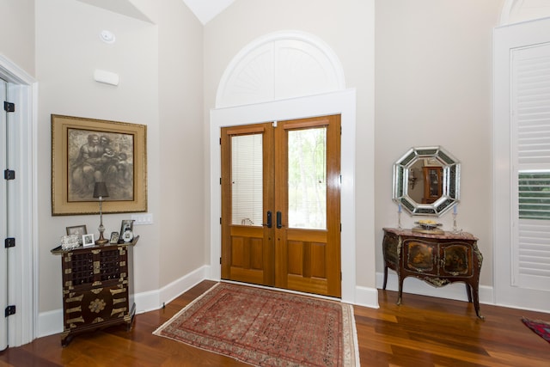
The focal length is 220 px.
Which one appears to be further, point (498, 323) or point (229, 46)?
point (229, 46)

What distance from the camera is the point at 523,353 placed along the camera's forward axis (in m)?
2.01

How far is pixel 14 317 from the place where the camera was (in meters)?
2.15

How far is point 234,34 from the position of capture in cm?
355

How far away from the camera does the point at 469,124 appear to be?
9.76 feet

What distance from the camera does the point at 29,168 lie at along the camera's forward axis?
2.22 m

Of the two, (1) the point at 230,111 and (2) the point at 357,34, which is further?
(1) the point at 230,111

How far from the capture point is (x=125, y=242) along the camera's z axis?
8.06 feet

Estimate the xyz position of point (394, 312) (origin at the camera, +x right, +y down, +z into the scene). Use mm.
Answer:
(1460, 1581, 2701)

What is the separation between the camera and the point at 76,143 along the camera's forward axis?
97.3 inches

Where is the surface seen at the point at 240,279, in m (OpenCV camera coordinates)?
(-0.55, 1.53, 3.50)

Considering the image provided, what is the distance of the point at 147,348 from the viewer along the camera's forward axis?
211 centimetres

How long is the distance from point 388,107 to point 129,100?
3598 mm

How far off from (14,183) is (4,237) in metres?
0.52

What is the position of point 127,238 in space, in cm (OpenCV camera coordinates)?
(-166, 62, 248)

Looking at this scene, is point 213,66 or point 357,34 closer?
point 357,34

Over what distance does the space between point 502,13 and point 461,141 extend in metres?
1.64

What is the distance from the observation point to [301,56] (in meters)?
3.18

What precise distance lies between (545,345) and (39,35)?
19.6 ft

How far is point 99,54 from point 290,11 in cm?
258

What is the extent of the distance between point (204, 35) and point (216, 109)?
1.32 m
